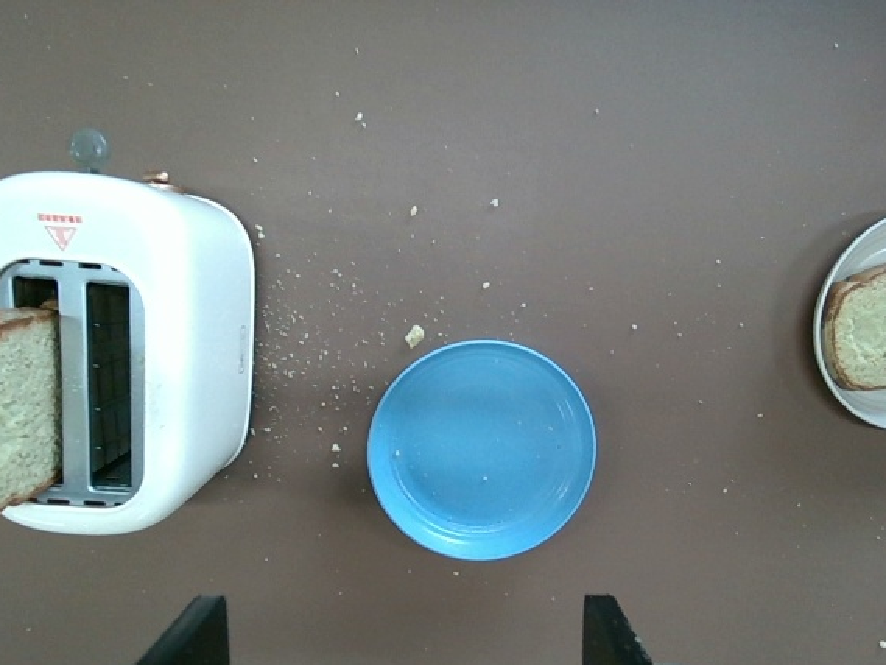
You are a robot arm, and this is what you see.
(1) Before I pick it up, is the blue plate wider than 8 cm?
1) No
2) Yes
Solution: 2) Yes
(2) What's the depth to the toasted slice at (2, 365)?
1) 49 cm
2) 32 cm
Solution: 2) 32 cm
